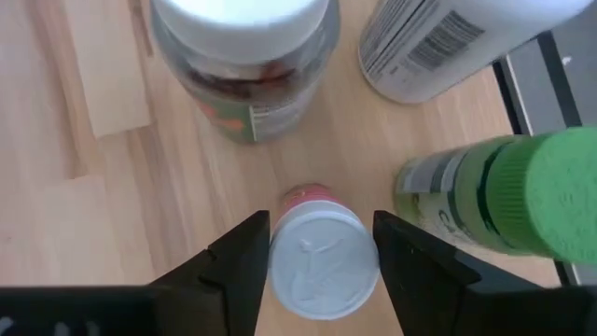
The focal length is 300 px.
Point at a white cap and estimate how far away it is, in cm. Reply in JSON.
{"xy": [243, 32], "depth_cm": 7.0}
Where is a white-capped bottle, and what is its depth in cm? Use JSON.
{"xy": [432, 40], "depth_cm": 12.4}
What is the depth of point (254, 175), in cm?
18.1
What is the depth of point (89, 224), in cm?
21.3
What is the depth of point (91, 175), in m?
0.217
